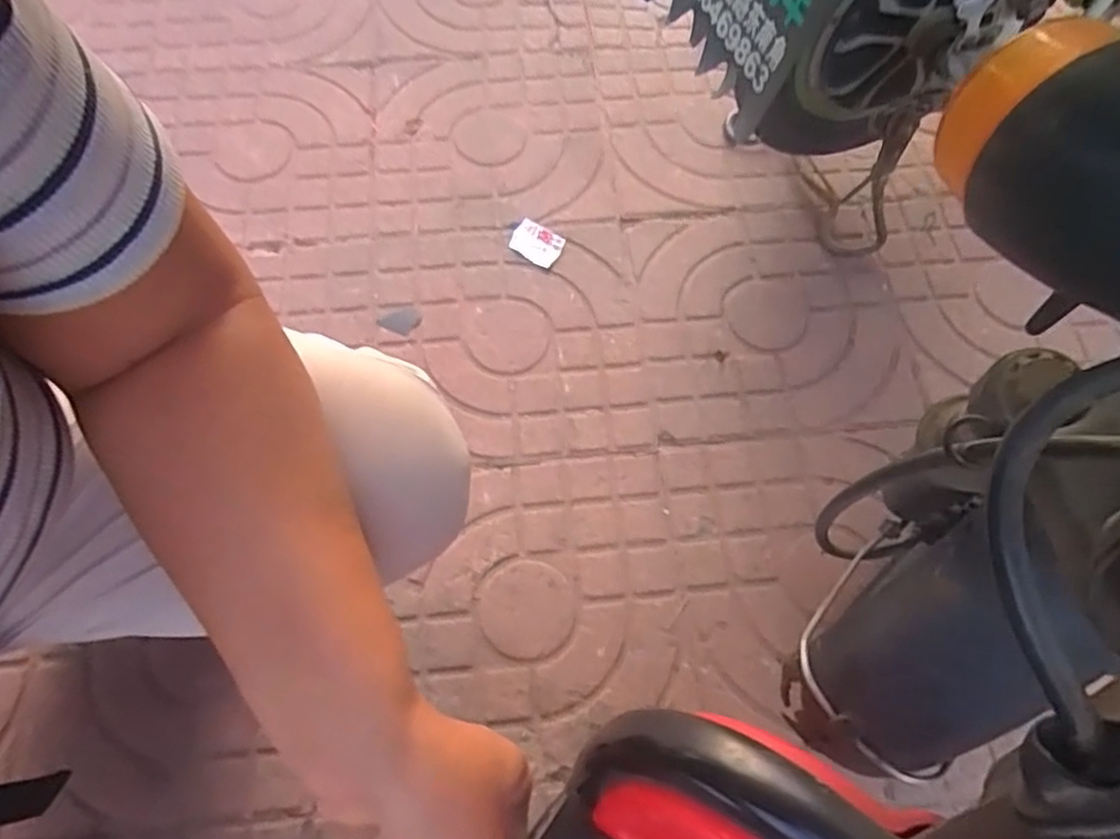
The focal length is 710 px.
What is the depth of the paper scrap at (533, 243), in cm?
82.9
